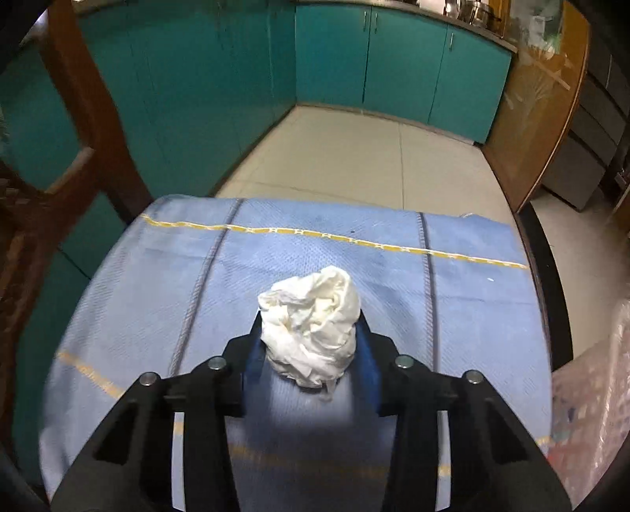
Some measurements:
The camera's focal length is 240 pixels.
Give me the depth of pixel (x=310, y=130). (Unit: inches) 46.2 inches
Checking: how far is pixel (x=388, y=451) from my camera right now (inches)? 3.8 inches
distance from camera to the crumpled white paper wad at (x=311, y=327) (inches)? 4.1 inches
i need the depth for pixel (x=141, y=364)
(Unit: inches) 4.9 inches
